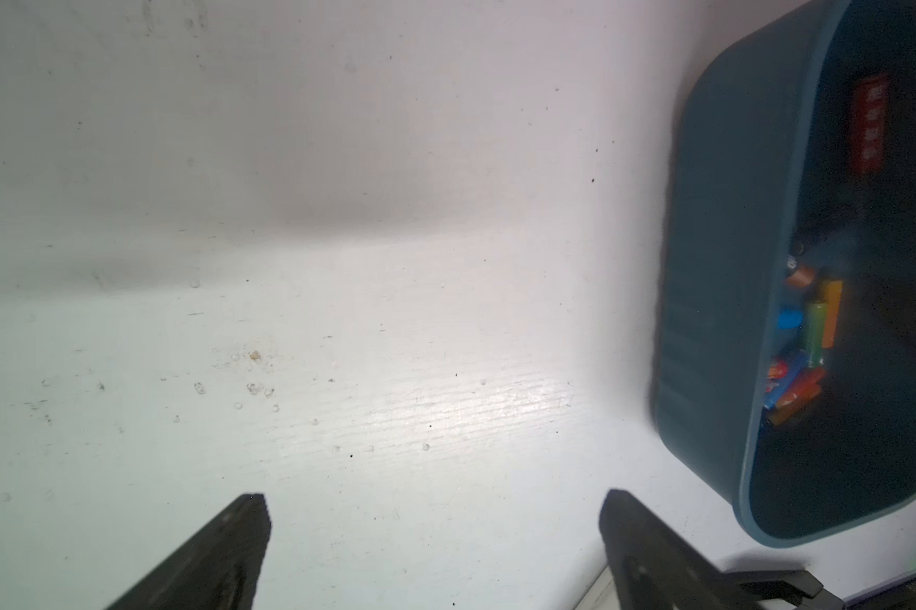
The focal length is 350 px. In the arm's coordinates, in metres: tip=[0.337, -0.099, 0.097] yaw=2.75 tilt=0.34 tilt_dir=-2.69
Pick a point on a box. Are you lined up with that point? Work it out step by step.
Box: at (723, 245)
Going straight down, the gripper lands at: (399, 378)
Offset right in the picture ≈ 0.143 m
Offset up in the picture ≈ 0.061 m
Picture right, in the arm's axes = (cos(yaw), sin(yaw)) = (cos(2.75), sin(2.75)) = (-0.924, 0.382)
Picture up, in the arm's axes = (-sin(yaw), cos(yaw)) = (-0.382, -0.924)
Move = offset right * picture right + offset up * picture up = 0.143 * (-0.924, 0.382) + 0.061 * (-0.382, -0.924) = (-0.155, -0.002) m
New position = tip + move = (0.337, -0.099) + (-0.155, -0.002) = (0.182, -0.101) m
Distance to move = sqrt((-0.155)^2 + (-0.002)^2) = 0.155 m
Lined up (within 0.02 m)? 0.155 >= 0.02, so no
